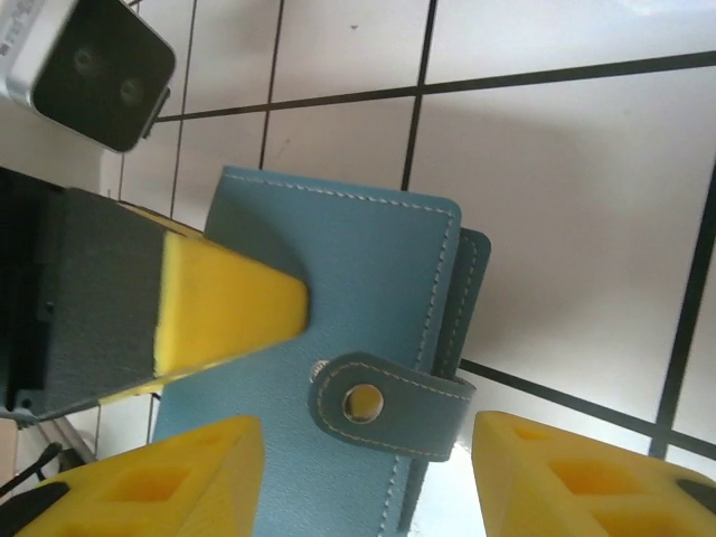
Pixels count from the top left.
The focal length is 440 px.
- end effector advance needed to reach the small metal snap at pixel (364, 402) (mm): 12
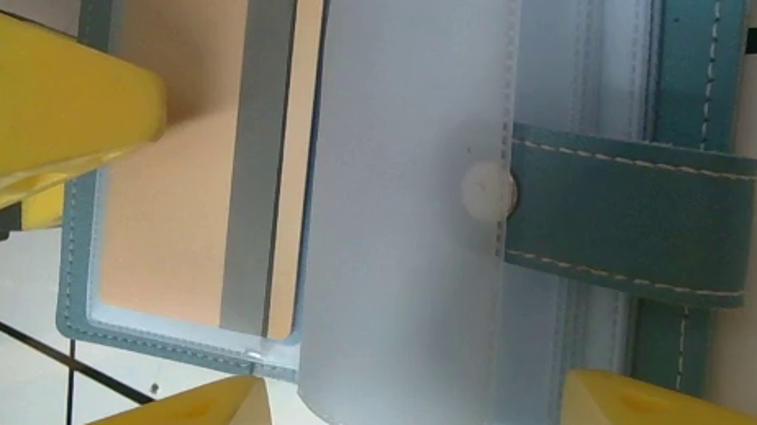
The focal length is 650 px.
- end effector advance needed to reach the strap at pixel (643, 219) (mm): 12
